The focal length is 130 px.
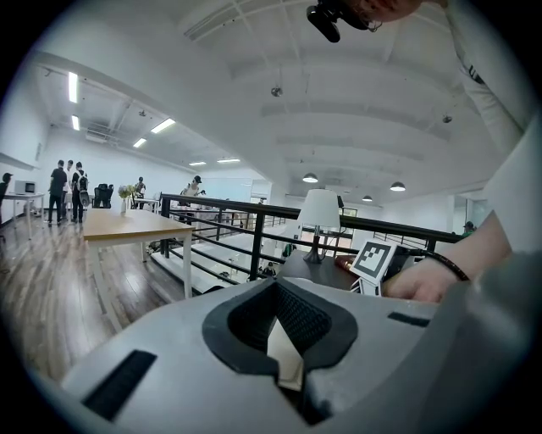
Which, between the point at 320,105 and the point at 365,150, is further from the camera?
the point at 365,150

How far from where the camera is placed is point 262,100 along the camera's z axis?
8.864 ft

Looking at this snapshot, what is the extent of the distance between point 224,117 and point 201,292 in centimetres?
305.8

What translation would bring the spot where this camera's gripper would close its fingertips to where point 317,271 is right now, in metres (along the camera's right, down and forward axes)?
(0.191, 0.190, 0.408)

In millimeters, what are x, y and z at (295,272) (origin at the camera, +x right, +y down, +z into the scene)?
(95, 229, 491)

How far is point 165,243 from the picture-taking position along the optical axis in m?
1.520

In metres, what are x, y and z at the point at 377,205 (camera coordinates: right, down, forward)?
(6.229, -0.625, 6.310)

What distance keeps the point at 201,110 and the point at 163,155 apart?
17.450ft

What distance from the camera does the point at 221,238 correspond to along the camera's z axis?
2919mm

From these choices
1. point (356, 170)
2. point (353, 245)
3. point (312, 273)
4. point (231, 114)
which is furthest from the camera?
point (353, 245)

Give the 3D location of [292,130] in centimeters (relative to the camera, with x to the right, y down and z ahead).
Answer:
(69.0, -282.7, 376.7)

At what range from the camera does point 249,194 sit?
5.672 metres

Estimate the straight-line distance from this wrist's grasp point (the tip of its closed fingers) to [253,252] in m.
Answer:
0.971

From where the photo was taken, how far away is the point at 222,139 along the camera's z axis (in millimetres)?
2366

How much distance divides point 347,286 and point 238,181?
588.9cm

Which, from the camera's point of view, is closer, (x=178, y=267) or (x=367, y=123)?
(x=178, y=267)

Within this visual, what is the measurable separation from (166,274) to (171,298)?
20.04 inches

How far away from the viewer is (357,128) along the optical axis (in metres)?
2.932

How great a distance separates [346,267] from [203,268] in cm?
138.5

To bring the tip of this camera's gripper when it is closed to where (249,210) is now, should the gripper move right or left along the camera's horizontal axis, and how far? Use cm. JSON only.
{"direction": "left", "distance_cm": 19.2}

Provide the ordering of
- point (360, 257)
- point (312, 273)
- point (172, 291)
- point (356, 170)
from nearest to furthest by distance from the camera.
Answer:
point (360, 257) < point (312, 273) < point (172, 291) < point (356, 170)

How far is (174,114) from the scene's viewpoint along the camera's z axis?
1336 mm

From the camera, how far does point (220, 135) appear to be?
228.8 centimetres

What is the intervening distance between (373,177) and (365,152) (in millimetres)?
2241

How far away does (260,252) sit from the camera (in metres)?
1.039

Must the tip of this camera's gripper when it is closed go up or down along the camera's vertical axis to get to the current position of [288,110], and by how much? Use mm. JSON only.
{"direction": "up", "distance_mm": 2983}

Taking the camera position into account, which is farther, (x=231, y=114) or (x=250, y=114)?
(x=250, y=114)
